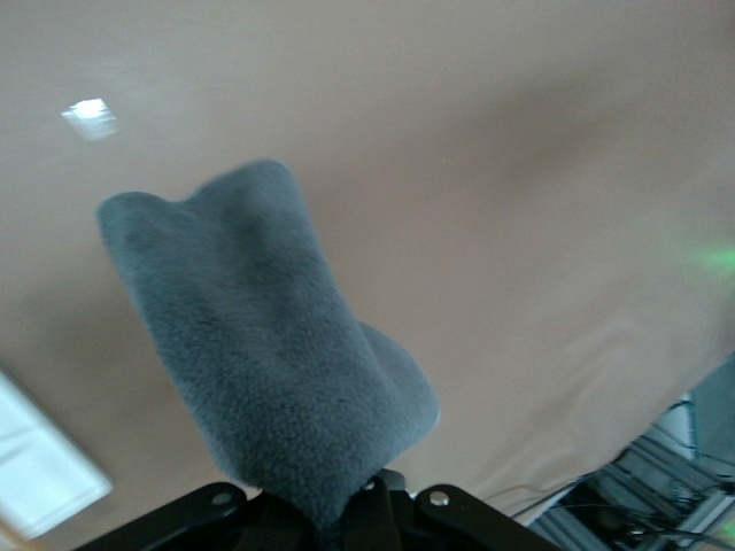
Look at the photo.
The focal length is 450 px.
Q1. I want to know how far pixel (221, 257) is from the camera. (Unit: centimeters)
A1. 14.8 cm

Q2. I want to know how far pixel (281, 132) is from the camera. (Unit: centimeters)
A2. 47.5 cm

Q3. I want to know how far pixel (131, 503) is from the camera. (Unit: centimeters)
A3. 51.2 cm

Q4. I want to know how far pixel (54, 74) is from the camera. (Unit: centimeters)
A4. 38.3 cm

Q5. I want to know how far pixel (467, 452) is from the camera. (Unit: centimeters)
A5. 72.8 cm

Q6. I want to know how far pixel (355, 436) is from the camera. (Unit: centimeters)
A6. 11.1 cm

